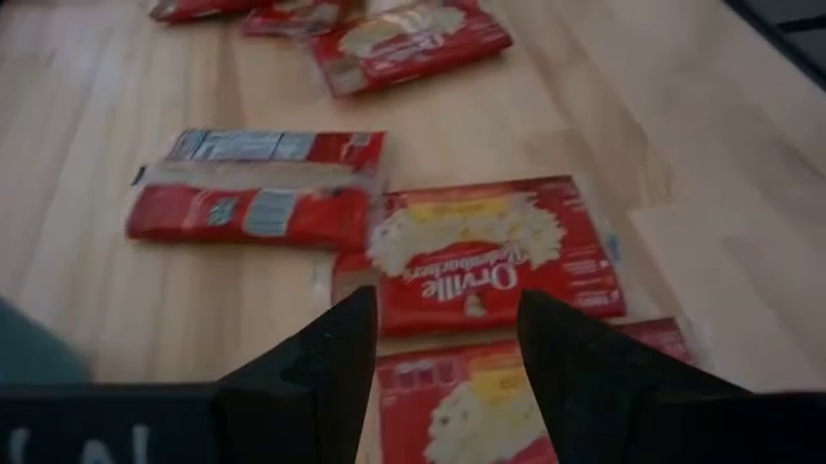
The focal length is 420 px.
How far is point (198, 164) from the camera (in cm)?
29.9
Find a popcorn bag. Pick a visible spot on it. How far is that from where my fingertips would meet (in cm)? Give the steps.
Where the fingertips would meet: pixel (454, 308), depth ≈ 11.0 cm
Popcorn bag: pixel (265, 187), depth ≈ 27.8 cm
Forward = object depth - fingertip depth = 27.8 - 11.0 = 16.8 cm
Right of the fingertips ≈ -11.0 cm
Down from the fingertips ≈ -5.1 cm
Straight-line distance = √(forward² + right² + down²) = √(16.8² + (-11.0)² + (-5.1)²) = 20.7 cm
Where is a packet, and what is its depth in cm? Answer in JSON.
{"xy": [391, 47], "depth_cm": 35.6}
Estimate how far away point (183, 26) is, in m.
0.42
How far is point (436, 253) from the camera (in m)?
0.25
